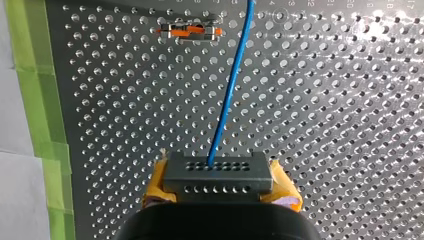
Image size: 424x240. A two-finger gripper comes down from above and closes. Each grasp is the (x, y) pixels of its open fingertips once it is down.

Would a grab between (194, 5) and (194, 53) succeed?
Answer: Yes

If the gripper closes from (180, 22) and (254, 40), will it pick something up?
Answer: No

